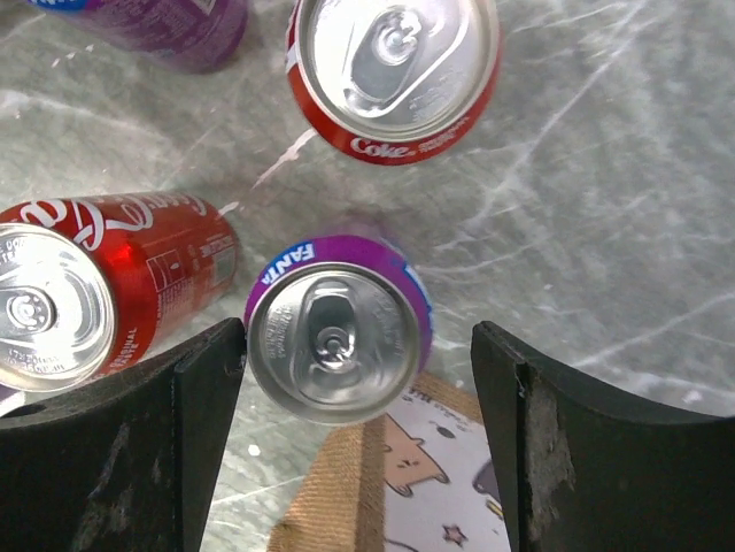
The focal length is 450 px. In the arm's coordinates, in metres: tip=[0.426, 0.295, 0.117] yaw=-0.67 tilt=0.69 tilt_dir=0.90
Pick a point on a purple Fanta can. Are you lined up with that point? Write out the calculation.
Purple Fanta can: pixel (335, 334)
Going straight down, the gripper lands at: (366, 323)
Offset right in the picture: about -0.009 m
Offset up in the picture: about -0.001 m
Picture right, in the arm's axes = (cos(yaw), sin(yaw)) = (cos(-0.67), sin(-0.67)) = (0.784, -0.621)
Picture up, in the arm's axes = (-sin(yaw), cos(yaw)) = (0.621, 0.784)
Move = offset right * picture right + offset up * picture up = -0.009 * (0.784, -0.621) + (-0.001) * (0.621, 0.784) = (-0.008, 0.005) m
Goal = tip + move = (0.426, 0.295) + (-0.008, 0.005) = (0.418, 0.300) m
Distance to move = sqrt((-0.008)^2 + 0.005^2) = 0.009 m
Lined up (within 0.02 m)? 0.009 < 0.02, so yes
